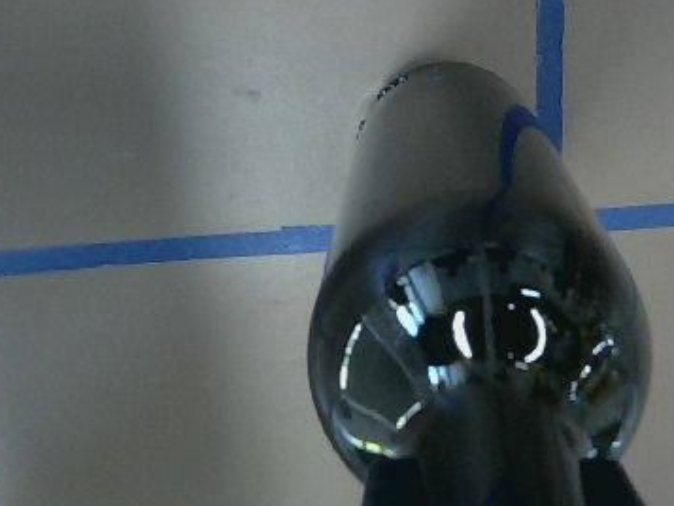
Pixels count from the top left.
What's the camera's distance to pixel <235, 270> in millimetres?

About 344 millimeters.

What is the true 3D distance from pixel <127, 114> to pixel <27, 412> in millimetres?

Approximately 137 millimeters.

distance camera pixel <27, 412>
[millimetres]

Pixel <27, 412> sits about 376 millimeters away.

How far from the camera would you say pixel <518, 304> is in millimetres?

Pixel <518, 304> sits about 163 millimeters away.

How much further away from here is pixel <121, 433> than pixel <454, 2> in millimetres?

Roughly 83 millimeters.

